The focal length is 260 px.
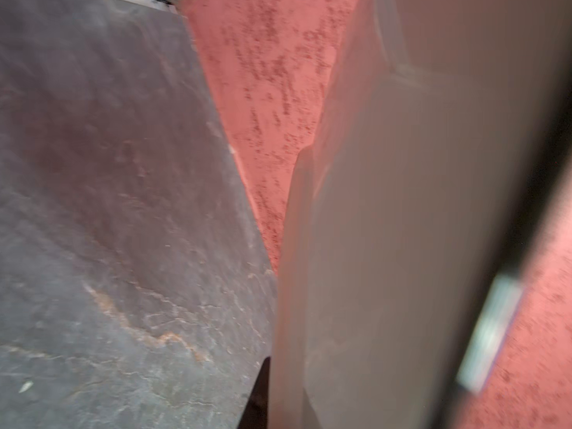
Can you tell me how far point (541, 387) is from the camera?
56.7 cm

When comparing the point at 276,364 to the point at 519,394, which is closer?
the point at 276,364

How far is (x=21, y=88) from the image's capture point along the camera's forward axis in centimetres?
19.3

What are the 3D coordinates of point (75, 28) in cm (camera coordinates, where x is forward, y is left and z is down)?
(23.6, 18.2, -15.0)

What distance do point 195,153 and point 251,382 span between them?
13.51 inches

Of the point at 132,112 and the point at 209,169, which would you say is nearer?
the point at 132,112

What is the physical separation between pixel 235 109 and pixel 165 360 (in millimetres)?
367

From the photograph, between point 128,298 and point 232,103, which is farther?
point 232,103

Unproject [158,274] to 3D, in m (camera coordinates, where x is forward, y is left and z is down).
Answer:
(0.281, 0.135, 0.060)

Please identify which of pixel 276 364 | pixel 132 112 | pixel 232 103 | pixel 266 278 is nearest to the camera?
pixel 276 364

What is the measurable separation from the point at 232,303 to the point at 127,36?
33.7 centimetres

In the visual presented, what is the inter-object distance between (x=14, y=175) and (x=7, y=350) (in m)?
0.105

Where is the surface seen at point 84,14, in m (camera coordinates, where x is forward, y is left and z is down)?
(0.246, 0.181, -0.168)

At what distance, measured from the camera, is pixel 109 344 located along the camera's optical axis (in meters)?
0.223

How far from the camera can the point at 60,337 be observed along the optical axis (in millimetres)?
192

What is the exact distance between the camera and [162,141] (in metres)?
0.316

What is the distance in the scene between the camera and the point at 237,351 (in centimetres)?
39.7

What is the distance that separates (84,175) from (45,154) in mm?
29

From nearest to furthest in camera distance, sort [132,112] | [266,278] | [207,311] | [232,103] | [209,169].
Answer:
[132,112], [207,311], [209,169], [232,103], [266,278]

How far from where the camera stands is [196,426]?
0.298 m

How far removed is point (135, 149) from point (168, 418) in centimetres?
25.9

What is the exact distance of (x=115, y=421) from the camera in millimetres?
218

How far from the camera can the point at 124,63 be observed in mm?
279
